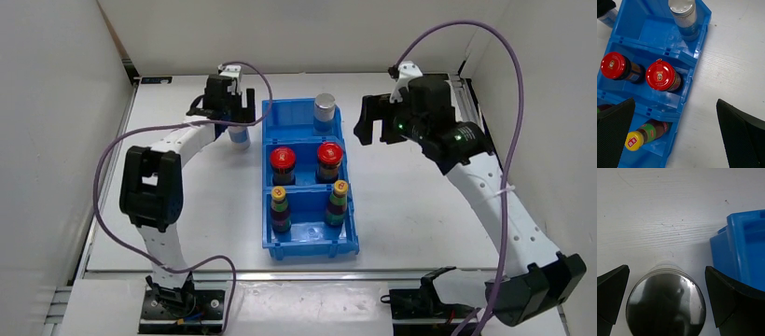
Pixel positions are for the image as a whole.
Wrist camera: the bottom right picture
Tool tip moves 0.07 metres along its heading. Still short of the blue bin seen at [757, 245] afterwards? (yes/no)
Yes
How far do I shift left or right to line up with the blue bin seen at [757, 245]? Measure in m. Just the number. Positive means right.
+0.165
you're the gripper. is the stray silver-capped bottle seen at [666, 306] less than 0.08 metres from your fingertips? (yes/no)
Yes
